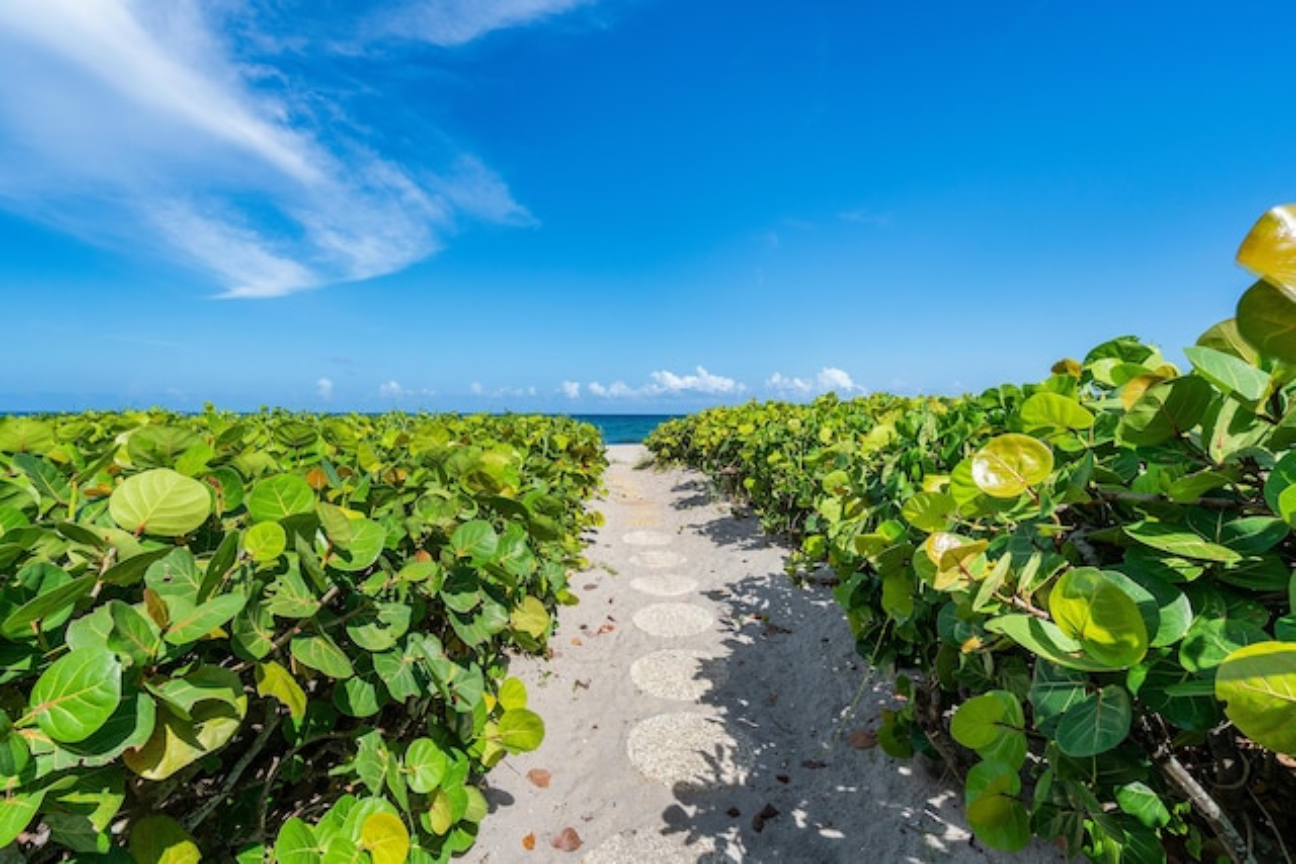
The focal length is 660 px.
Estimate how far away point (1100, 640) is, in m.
0.807
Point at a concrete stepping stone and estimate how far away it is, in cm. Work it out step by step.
Pixel: (687, 751)
Endpoints: (626, 741), (750, 761)
Span in the image = √((750 - 626)² + (761 - 741)²) = 126 px
Actual span ≈ 43.1 cm
Depth = focal length · actual span / span in the image = 660 · 43.1 / 126 = 225.8 cm
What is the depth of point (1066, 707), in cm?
88.4
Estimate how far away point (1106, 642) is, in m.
0.803
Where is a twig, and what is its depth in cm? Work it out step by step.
Pixel: (237, 767)
Endpoints: (191, 830), (278, 713)
Span in the image = √((278 - 191)² + (830 - 713)²) = 146 px
Actual span ≈ 26.1 cm
Depth = focal length · actual span / span in the image = 660 · 26.1 / 146 = 118.0 cm
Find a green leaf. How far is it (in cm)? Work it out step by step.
Pixel: (187, 737)
Endpoints: (130, 767), (246, 705)
Span in the image = √((246 - 130)² + (767 - 705)²) = 132 px
Actual span ≈ 18.4 cm
Depth = focal length · actual span / span in the image = 660 · 18.4 / 132 = 92.0 cm
